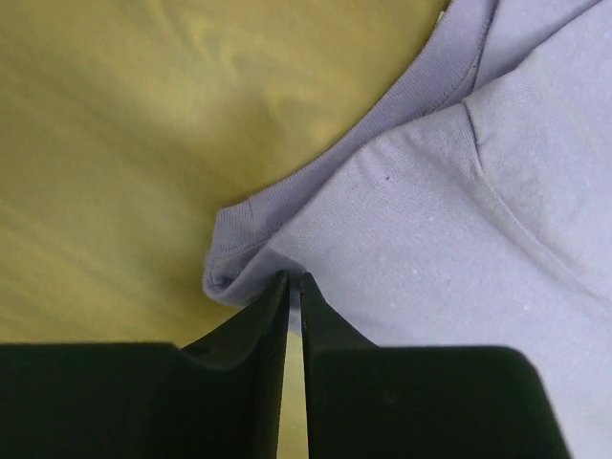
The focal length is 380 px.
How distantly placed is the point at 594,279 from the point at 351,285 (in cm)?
11.5

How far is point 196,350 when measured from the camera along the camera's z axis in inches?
2.92

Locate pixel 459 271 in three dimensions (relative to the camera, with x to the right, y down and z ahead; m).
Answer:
(0.065, 0.016, 0.162)

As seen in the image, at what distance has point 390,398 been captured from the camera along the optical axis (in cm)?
3.1

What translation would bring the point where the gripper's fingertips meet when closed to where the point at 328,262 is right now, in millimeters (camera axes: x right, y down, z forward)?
(14, -7, 2)

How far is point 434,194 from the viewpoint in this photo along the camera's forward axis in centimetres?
15.0

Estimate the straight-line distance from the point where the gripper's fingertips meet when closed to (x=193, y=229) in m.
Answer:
0.043

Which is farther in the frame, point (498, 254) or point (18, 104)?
point (498, 254)

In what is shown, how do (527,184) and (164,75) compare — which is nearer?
(164,75)

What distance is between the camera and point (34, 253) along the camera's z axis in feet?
0.439

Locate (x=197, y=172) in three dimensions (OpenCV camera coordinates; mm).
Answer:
(-41, -23, 138)

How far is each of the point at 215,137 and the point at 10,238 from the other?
3.18 inches

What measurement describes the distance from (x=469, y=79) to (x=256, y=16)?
0.272ft

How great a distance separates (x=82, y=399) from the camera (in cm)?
3.1

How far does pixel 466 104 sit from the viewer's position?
140mm

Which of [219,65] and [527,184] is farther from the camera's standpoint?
[527,184]

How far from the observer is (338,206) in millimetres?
145

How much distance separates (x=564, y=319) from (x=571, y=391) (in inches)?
1.82

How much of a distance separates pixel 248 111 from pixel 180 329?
8.9 cm

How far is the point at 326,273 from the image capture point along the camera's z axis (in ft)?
0.500

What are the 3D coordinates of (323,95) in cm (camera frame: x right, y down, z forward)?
(0.6, -5.2, 13.9)

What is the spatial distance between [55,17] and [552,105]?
0.589 ft

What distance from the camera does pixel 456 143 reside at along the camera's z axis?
5.56 inches

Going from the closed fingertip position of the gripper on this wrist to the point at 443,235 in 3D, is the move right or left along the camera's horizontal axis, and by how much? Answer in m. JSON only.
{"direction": "right", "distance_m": 0.062}

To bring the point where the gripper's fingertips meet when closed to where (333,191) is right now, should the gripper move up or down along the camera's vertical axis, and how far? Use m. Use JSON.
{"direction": "up", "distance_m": 0.035}
